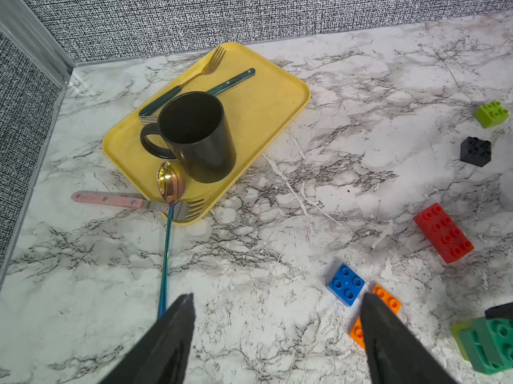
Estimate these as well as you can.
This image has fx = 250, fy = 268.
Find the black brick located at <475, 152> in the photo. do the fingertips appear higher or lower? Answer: Lower.
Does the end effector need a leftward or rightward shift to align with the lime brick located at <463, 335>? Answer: Right.
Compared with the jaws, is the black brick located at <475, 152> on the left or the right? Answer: Right.
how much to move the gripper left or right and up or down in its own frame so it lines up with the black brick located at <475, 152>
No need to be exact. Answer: Right: 29 centimetres, down: 6 centimetres.
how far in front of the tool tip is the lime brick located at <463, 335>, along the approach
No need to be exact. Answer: 9 centimetres.
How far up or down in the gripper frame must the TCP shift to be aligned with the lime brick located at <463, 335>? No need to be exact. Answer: Down: 17 centimetres.
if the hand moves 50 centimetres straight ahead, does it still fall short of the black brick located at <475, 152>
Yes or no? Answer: No.
